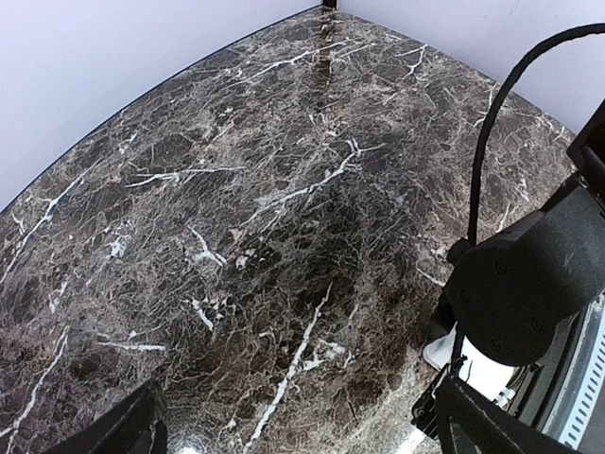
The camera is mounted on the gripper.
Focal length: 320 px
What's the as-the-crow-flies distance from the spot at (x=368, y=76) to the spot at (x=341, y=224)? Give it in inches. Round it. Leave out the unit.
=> 12
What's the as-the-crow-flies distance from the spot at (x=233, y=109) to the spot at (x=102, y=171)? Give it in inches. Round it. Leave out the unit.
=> 9
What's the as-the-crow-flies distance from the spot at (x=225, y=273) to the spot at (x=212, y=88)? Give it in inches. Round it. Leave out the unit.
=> 13
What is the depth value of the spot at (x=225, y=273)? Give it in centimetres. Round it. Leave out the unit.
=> 34
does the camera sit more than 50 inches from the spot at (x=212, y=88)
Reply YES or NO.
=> NO
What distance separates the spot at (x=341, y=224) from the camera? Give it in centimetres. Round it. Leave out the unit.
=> 37
